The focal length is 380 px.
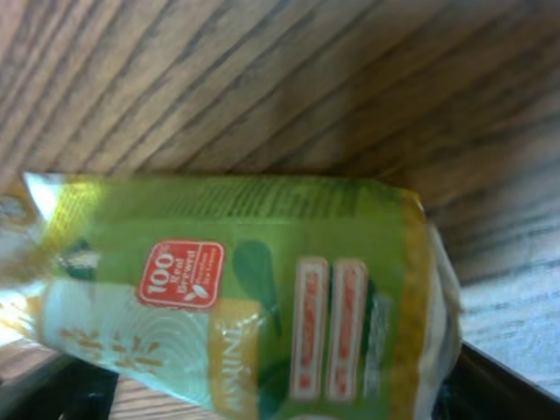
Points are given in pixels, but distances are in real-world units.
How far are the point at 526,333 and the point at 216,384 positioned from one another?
8.5 centimetres

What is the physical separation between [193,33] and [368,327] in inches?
3.12

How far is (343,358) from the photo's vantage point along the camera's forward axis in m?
0.063

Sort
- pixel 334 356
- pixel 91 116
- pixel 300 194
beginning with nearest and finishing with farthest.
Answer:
pixel 334 356, pixel 300 194, pixel 91 116

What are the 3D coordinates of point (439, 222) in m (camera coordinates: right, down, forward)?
(0.040, 0.003, 0.096)

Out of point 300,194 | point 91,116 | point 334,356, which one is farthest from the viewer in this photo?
point 91,116

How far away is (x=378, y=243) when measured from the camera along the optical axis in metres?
0.067

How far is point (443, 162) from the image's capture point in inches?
3.52

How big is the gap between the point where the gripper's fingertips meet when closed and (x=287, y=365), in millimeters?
32

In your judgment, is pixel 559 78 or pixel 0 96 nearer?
pixel 559 78

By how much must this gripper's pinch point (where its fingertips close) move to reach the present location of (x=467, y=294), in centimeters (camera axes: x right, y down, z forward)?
(5.3, -1.2, 0.8)

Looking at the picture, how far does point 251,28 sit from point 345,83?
0.085 ft

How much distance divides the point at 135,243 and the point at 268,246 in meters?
0.031

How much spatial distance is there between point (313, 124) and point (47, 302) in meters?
0.074

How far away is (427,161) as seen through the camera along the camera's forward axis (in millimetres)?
90

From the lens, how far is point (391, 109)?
88 mm

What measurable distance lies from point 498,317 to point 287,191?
6.8 centimetres

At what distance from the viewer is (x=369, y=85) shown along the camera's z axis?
8.7 cm

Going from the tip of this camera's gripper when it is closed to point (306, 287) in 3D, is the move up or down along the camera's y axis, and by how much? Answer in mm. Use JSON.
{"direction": "up", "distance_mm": 21}

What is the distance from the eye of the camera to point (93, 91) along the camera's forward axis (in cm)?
11.0

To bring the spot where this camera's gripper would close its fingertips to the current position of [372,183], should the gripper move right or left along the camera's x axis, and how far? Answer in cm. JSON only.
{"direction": "right", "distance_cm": 2.5}

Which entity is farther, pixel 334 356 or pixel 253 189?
pixel 253 189

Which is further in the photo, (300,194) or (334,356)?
(300,194)

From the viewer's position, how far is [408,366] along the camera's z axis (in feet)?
0.210

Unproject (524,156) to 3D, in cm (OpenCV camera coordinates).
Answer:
(5.4, -1.2, 8.4)

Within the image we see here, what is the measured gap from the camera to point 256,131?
10.0 centimetres

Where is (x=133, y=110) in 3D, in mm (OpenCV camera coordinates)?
(-43, -29, 108)
